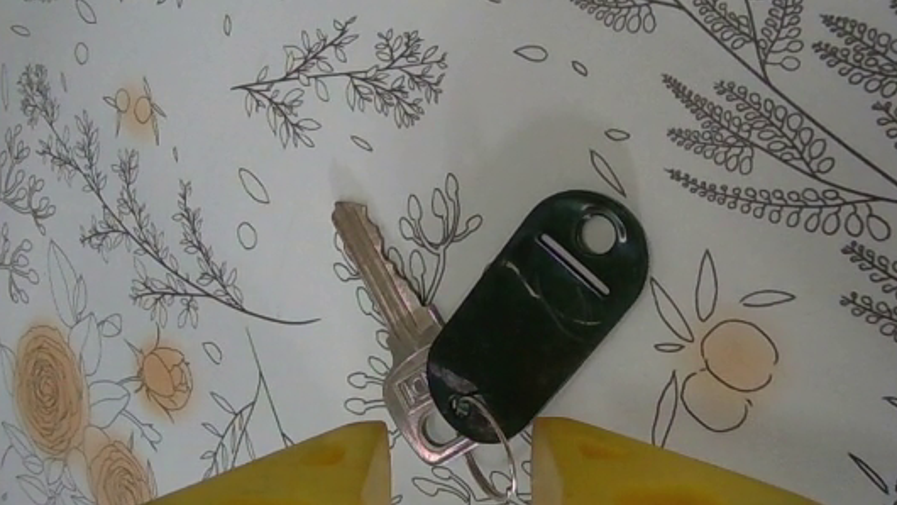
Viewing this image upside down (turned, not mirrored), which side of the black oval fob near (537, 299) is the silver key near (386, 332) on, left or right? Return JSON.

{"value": "right"}

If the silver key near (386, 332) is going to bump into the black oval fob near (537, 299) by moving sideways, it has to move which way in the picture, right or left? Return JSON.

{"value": "right"}

